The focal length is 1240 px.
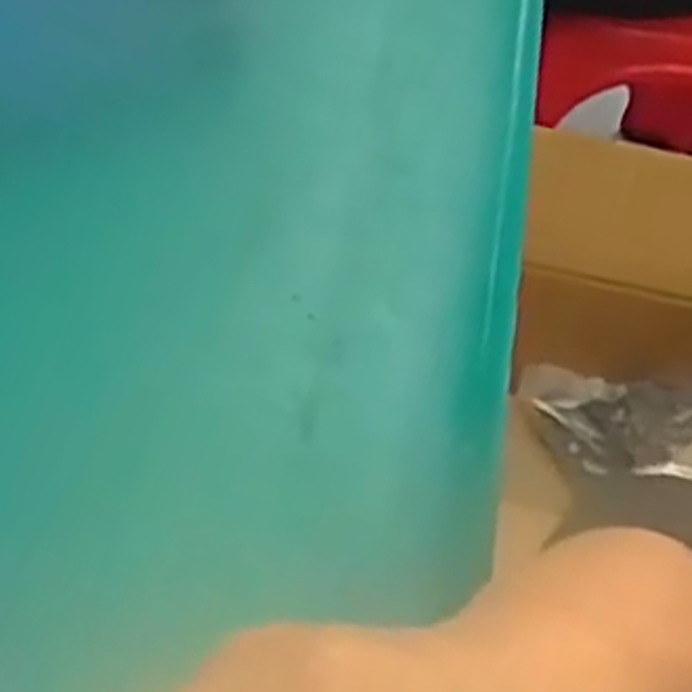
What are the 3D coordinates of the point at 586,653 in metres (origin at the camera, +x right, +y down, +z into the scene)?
(0.048, 0.063, 0.261)

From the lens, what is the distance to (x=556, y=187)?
3.657 ft

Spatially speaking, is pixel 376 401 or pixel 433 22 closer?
pixel 376 401

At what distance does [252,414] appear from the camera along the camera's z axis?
15.45 inches

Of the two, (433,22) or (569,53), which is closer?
(433,22)

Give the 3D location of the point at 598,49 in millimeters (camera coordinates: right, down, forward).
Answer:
(218, -260, 1126)

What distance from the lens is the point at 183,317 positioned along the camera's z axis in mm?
417

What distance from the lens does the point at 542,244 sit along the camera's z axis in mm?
1151

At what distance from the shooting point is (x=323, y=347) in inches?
16.06

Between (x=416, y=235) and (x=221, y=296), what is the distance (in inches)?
2.97

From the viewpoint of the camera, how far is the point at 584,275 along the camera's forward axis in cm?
116.6

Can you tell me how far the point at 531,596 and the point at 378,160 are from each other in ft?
0.76

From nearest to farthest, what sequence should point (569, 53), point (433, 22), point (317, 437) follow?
point (317, 437), point (433, 22), point (569, 53)

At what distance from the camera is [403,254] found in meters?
0.44

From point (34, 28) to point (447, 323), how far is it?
0.21 m

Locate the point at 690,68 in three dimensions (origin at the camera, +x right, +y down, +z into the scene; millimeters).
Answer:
(304, -249, 1161)

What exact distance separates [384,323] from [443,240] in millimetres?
44

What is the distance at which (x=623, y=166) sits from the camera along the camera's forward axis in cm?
110.2

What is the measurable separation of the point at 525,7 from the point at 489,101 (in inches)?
2.41

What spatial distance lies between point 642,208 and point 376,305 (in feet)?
2.48

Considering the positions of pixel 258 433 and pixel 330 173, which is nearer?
pixel 258 433

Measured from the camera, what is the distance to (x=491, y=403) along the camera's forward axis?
0.40m

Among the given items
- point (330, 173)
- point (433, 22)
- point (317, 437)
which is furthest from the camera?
point (433, 22)
